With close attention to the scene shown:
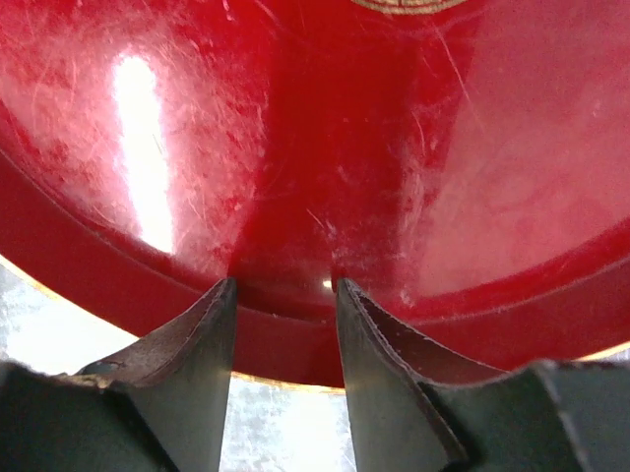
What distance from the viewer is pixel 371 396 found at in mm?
82

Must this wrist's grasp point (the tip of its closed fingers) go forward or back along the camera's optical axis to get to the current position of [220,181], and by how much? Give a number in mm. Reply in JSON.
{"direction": "back", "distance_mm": 18}

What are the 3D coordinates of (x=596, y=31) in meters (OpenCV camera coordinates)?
(0.074, -0.054, 0.117)

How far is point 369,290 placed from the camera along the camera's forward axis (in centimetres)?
14.7

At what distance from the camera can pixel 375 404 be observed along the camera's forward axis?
80 millimetres

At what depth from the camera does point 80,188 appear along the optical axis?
12.9 centimetres

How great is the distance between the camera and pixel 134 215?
0.134m

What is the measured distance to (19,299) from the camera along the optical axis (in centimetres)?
15.4

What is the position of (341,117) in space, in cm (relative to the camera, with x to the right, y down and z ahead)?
(0.7, -3.5, 12.5)

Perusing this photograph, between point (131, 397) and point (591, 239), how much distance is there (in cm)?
14.3

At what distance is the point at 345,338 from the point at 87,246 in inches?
3.39

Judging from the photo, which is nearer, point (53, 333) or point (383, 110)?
point (383, 110)

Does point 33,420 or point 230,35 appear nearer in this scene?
point 33,420

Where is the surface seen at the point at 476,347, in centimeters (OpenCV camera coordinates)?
(5.2, 3.6, 13.9)

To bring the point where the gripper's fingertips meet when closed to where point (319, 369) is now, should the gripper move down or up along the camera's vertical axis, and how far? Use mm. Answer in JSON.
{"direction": "down", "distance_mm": 26}

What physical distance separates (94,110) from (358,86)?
7.7 centimetres

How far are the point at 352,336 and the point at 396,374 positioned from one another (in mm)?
38

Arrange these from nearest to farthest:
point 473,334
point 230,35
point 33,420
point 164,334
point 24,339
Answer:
1. point 33,420
2. point 164,334
3. point 230,35
4. point 473,334
5. point 24,339

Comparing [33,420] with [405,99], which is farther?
[405,99]

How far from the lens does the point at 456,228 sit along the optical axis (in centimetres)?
13.9

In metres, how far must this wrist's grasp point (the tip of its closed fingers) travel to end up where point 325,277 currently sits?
0.014

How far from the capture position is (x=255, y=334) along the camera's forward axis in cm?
14.3

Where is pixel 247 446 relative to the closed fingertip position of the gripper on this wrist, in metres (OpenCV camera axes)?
(-0.022, 0.083, 0.051)

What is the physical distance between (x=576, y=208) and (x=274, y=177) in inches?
3.70

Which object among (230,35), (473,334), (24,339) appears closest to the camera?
(230,35)

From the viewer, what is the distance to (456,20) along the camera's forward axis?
115 mm

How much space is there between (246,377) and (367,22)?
110 mm
